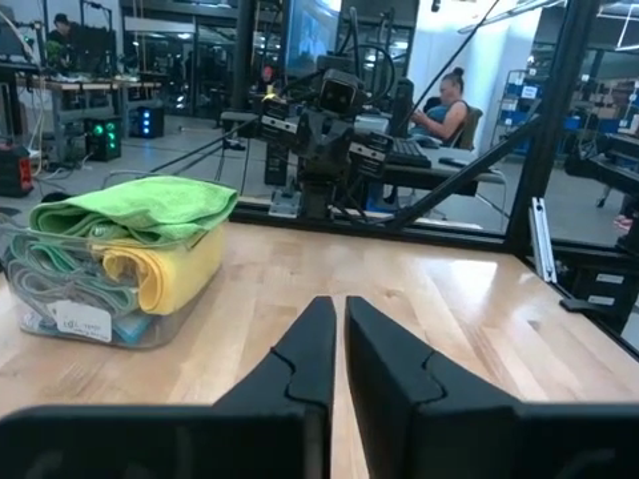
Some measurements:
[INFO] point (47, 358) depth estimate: 14.1 inches.
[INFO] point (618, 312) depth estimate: 31.8 inches.
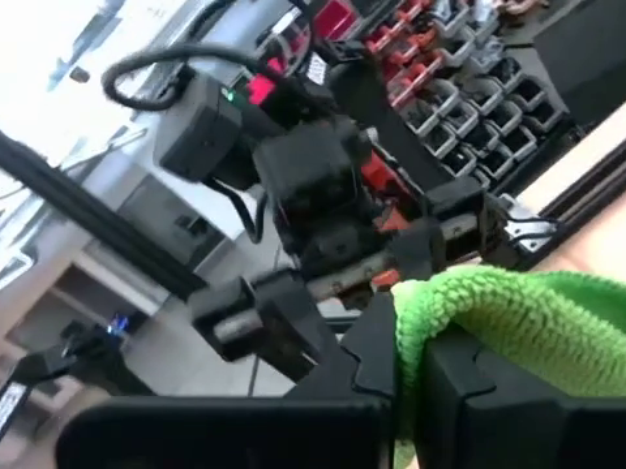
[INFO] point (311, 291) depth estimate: 9.7 inches.
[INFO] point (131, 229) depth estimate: 23.5 inches.
